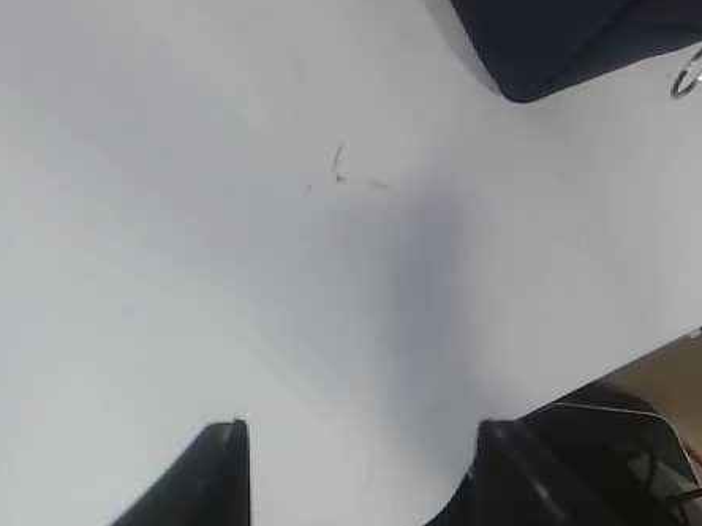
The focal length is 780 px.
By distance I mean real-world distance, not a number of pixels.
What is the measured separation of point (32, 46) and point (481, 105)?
221mm

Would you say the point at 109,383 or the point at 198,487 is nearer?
the point at 198,487

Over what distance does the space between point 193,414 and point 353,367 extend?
0.264 feet

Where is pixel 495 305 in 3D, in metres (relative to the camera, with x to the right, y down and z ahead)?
(0.073, 0.022, 0.393)

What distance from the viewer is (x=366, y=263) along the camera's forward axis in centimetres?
38.5

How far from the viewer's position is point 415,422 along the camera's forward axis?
1.269 feet

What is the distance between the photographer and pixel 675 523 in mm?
858

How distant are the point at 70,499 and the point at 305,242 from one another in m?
0.16

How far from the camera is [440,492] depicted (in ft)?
1.27

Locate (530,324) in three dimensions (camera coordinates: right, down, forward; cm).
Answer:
(9.1, 3.1, 39.5)

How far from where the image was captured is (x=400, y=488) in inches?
15.16

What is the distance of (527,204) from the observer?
0.40 m

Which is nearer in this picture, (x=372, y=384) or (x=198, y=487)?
(x=198, y=487)

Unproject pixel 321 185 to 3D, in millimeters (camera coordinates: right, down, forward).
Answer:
(-14, -38, 382)

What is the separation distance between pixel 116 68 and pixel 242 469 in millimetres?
312

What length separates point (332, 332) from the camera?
1.258 ft

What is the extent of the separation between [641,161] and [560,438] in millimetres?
701

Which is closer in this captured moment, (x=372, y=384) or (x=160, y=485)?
(x=160, y=485)

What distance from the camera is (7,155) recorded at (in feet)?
1.22

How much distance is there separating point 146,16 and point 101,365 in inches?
6.71

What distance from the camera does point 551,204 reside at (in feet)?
1.31
